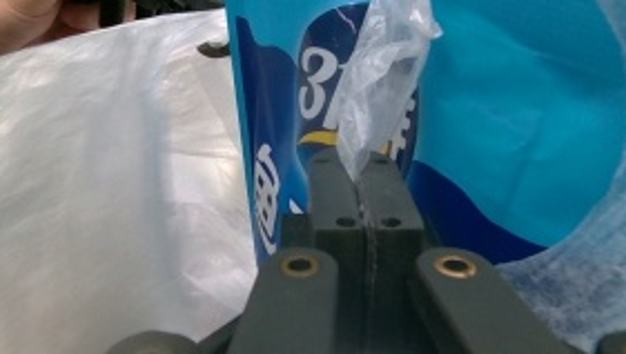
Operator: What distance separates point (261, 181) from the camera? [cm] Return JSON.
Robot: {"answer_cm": 19.9}
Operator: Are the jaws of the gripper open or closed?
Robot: The jaws of the gripper are closed.
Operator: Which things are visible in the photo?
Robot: The photo shows a dark gripper, a blue package with white lettering, a crumpled piece of clear plastic, whitish sheet-like material and part of a hand.
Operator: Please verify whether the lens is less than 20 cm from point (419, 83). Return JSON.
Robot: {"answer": true}
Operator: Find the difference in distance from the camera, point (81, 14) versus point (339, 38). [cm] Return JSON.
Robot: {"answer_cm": 16.1}
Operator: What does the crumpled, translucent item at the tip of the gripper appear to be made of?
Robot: Thin, clear plastic
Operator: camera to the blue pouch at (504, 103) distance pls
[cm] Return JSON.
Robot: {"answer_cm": 10.2}
